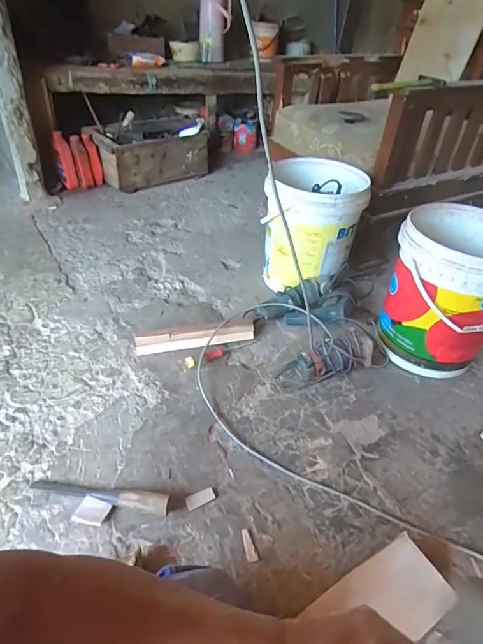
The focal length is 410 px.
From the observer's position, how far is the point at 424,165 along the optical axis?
1.459m

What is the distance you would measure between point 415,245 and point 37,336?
101.2 centimetres

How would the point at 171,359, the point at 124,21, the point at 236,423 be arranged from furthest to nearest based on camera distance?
the point at 124,21 > the point at 171,359 > the point at 236,423

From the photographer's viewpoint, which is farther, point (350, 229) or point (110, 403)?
point (350, 229)

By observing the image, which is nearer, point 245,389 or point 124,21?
point 245,389

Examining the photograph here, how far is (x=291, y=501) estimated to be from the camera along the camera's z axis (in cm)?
81.1

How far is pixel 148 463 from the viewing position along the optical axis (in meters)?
0.860

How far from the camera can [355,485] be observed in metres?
0.847

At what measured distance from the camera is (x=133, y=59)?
1.992 m

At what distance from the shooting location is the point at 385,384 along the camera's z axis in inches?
42.41

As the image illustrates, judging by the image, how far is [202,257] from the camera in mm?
1524

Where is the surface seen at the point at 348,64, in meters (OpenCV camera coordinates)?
(0.451, -1.087, 1.742)

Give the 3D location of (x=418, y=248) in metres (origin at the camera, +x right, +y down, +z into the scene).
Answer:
(0.408, -0.168, 0.951)

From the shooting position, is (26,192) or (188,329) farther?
(26,192)

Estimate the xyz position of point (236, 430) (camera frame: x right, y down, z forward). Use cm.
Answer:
(-1.2, 24.9, 94.3)

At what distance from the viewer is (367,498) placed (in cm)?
82.5

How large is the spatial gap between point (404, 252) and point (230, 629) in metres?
0.889

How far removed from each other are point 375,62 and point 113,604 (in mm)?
2147

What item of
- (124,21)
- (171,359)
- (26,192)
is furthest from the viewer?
(124,21)

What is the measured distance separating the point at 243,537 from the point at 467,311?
2.266 feet

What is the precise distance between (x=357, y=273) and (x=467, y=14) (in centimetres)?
98.9

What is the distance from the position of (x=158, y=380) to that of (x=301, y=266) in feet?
1.836

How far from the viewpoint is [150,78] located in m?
1.934
